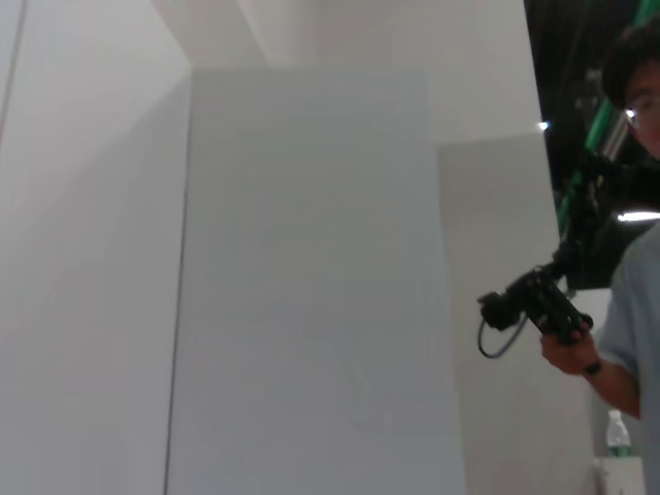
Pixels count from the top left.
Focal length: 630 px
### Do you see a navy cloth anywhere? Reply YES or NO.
NO.

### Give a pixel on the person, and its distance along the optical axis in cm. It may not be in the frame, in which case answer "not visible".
[629, 339], 111.0 centimetres

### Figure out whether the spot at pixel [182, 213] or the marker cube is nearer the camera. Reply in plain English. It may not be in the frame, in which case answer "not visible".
not visible

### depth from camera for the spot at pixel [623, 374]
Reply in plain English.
Estimated at 110.0 centimetres.

